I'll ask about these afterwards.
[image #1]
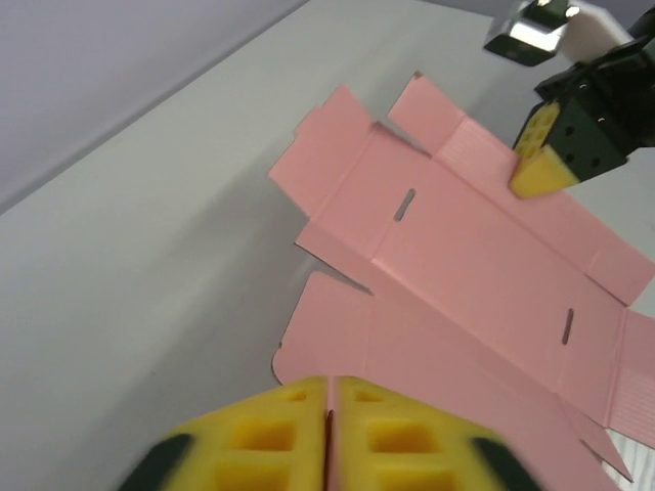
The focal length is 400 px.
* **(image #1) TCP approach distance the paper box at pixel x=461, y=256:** 16.4 cm.
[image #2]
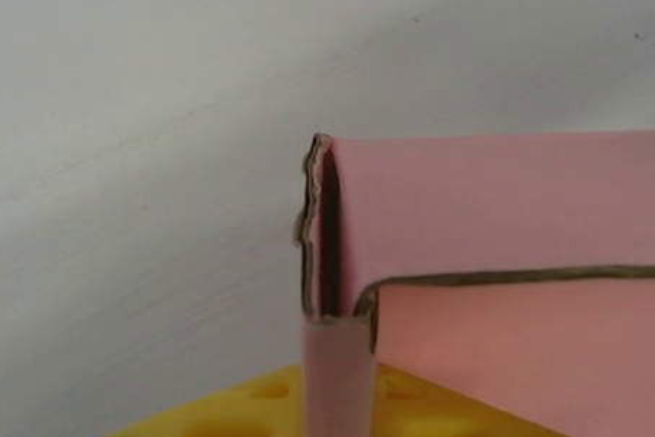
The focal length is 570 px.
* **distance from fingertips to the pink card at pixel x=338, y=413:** 3.5 cm.
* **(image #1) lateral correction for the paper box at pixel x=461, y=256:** Right 8.4 cm.
